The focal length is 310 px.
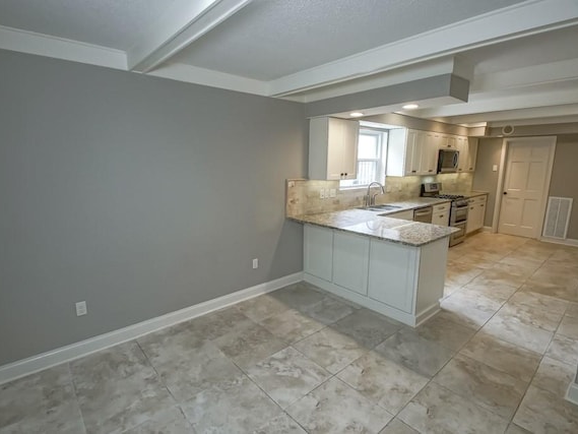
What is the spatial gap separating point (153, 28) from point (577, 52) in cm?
322

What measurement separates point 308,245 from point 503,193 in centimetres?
559

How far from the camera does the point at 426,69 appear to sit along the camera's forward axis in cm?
268

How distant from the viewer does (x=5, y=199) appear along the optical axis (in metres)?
2.23

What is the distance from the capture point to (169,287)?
3.12 metres

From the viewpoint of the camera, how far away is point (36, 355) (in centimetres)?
247

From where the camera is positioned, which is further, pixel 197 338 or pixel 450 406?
pixel 197 338

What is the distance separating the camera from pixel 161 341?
290 centimetres

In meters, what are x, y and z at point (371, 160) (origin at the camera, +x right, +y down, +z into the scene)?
(1.39, -0.96, 5.19)

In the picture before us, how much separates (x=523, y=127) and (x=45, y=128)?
8065 millimetres

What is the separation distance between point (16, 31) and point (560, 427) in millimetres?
4510

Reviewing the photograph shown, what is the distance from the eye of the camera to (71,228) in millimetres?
2503

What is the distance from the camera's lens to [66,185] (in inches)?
96.0

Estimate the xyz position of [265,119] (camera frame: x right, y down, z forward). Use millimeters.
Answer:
(-273, -1143, 3599)

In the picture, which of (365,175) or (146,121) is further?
(365,175)

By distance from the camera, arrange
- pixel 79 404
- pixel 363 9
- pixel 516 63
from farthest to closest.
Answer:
pixel 516 63
pixel 79 404
pixel 363 9

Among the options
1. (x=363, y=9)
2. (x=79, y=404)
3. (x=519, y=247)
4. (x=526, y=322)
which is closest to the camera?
(x=363, y=9)

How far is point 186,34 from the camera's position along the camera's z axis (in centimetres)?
188

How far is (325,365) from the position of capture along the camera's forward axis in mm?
2577

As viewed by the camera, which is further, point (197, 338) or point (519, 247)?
point (519, 247)

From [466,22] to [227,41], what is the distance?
1.63 m

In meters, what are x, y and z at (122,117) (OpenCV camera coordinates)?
(-1.43, -0.85, 2.63)

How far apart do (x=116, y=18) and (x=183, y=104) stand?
100 centimetres
